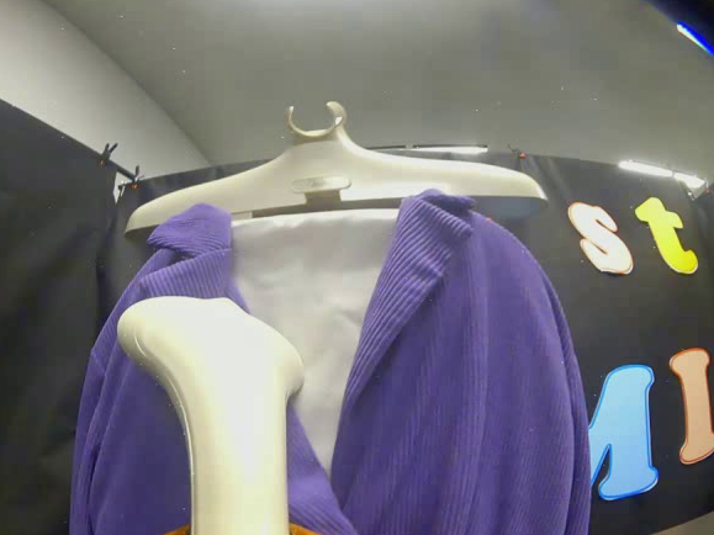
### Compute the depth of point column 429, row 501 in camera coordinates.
18.2 cm

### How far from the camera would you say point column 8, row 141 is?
66.5 cm

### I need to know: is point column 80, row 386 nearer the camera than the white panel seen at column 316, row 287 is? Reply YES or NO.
NO

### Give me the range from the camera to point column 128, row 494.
18.0 cm

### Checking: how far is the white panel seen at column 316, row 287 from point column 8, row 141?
94.7 cm

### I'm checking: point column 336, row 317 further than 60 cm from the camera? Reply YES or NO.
NO

